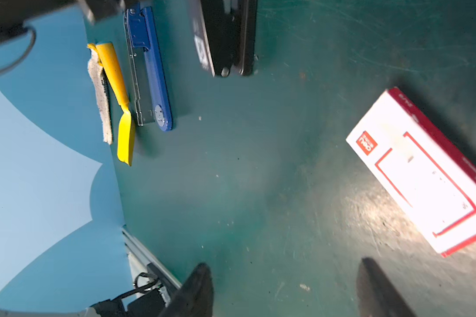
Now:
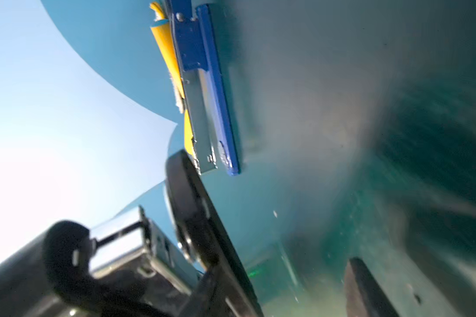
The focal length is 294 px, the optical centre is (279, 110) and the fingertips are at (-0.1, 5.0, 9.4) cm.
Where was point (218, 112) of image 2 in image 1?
[156, 75]
